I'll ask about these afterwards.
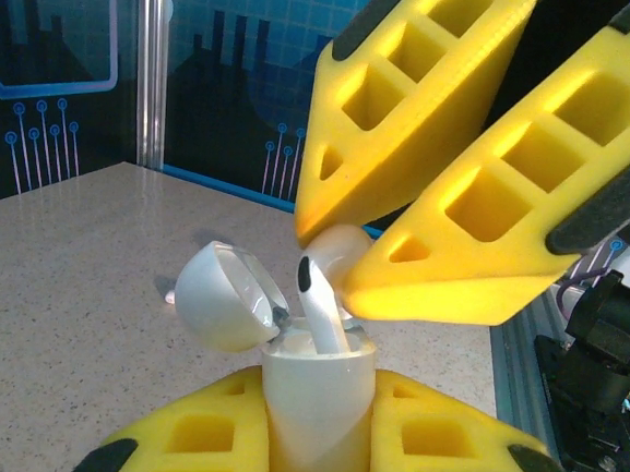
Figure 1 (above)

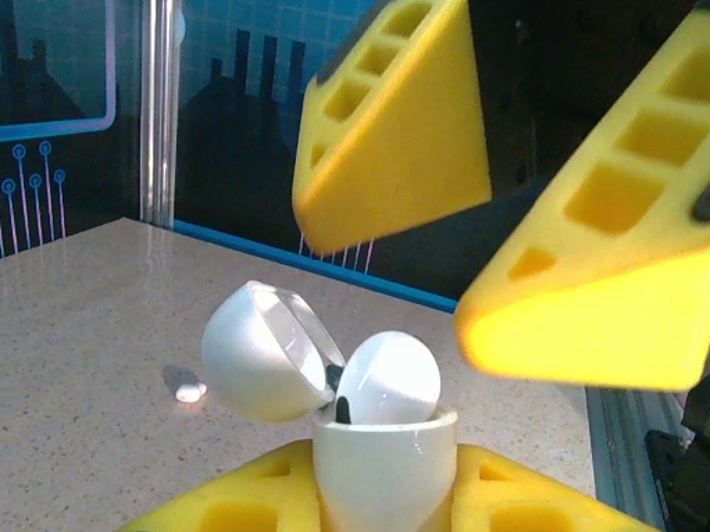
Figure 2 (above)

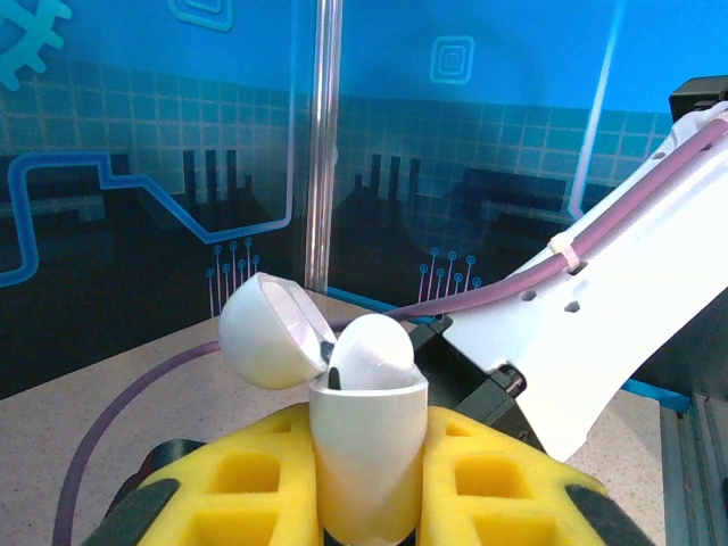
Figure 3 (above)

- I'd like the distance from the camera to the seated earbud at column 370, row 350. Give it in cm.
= 7.6
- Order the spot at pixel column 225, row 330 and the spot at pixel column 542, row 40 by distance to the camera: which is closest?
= spot at pixel column 225, row 330
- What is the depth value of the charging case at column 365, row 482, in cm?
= 6.9
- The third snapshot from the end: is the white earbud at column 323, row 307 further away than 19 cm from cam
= Nope
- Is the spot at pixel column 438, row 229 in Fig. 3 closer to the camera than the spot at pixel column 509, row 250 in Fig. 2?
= Nope
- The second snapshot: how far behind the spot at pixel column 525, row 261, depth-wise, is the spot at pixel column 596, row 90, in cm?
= 5.1
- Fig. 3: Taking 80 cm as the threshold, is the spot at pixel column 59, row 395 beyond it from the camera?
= Nope
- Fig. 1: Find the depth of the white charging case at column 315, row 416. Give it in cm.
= 6.8
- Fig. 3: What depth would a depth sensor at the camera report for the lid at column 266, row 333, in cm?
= 7.0
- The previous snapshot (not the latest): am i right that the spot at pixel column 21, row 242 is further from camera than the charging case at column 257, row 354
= Yep
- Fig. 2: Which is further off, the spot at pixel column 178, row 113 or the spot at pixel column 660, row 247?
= spot at pixel column 178, row 113
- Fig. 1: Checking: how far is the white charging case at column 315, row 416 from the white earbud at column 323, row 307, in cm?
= 1.8
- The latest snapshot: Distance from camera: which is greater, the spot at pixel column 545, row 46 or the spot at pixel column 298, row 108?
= spot at pixel column 298, row 108
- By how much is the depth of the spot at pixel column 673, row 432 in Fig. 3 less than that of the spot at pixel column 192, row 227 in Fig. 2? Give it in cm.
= 29.6
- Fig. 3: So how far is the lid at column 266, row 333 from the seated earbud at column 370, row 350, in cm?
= 1.8
